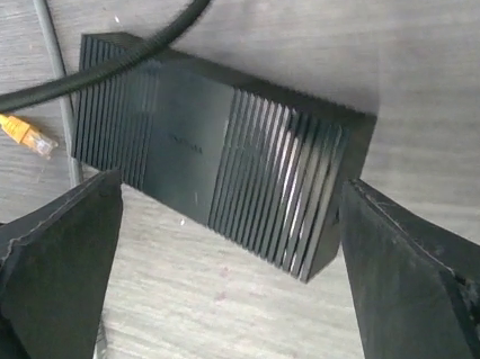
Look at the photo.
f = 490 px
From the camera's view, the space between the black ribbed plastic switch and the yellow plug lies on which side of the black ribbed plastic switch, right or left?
left
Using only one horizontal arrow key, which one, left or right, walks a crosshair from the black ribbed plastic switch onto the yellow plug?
left
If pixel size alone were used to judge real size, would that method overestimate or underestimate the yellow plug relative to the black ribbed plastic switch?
underestimate
